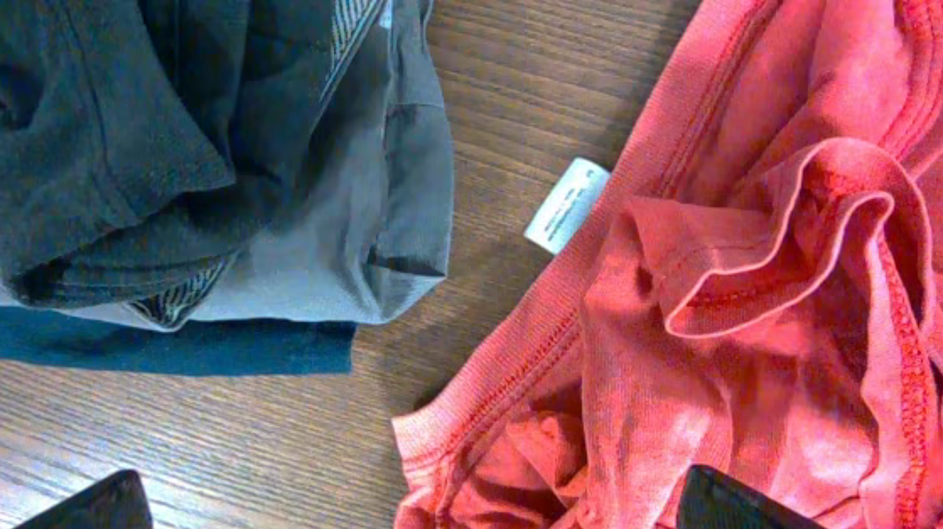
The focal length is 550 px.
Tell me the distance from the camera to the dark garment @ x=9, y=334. 186 millimeters.
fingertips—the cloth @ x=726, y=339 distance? 106 millimeters.
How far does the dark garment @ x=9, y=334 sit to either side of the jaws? 140 millimeters left.
